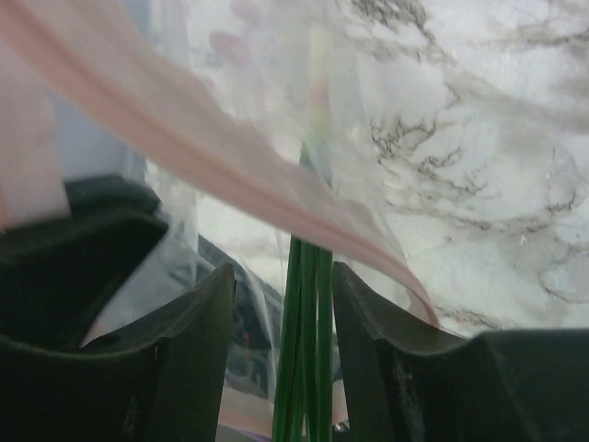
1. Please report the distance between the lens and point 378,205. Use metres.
roughly 0.317 m
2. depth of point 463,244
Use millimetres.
roughly 279 mm
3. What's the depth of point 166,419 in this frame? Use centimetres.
roughly 7.1 cm
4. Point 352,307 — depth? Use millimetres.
roughly 97 mm
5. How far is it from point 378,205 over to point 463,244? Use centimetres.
roughly 7.6 cm
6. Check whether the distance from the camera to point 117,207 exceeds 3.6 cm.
yes
